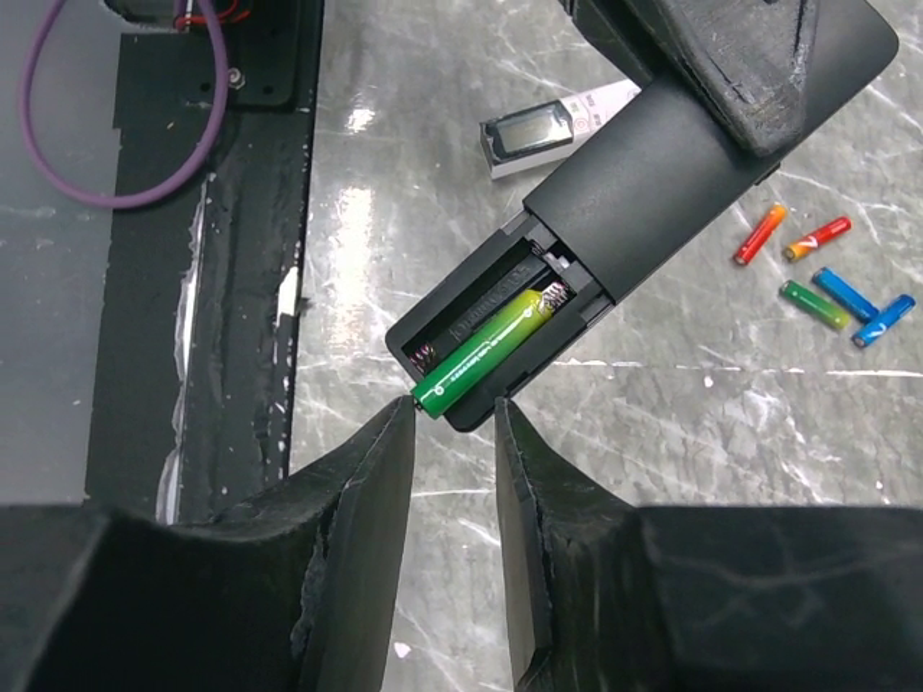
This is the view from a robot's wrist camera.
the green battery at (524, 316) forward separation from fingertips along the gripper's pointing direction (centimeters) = 2.0
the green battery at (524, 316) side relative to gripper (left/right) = right
